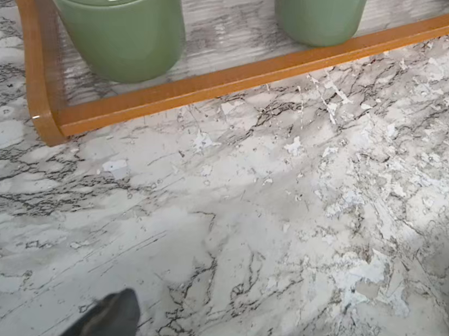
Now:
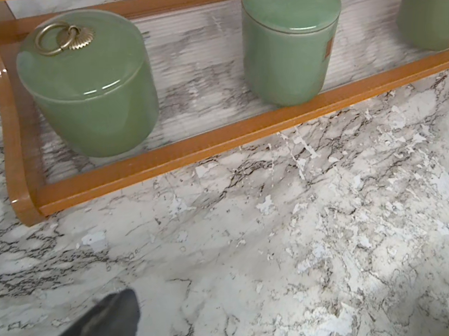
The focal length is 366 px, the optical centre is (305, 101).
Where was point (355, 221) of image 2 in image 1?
[388, 169]
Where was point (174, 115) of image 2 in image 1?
[199, 50]
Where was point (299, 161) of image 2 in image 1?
[330, 106]
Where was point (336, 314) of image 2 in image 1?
[368, 260]
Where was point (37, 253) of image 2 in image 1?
[57, 175]
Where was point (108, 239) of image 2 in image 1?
[129, 167]
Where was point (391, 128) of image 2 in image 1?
[428, 79]
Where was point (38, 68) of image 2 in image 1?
out of view
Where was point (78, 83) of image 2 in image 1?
out of view
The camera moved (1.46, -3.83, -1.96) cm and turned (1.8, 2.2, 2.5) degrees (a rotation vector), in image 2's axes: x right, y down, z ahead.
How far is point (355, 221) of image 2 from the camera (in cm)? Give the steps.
Same point in image 1: (388, 169)
Lens distortion: small, but non-square pixels can throw off triangulation
Estimated depth: about 30.6 cm
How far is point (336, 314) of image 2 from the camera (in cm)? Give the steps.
Same point in image 1: (368, 260)
Lens distortion: small, but non-square pixels can throw off triangulation
Estimated depth: about 26.5 cm
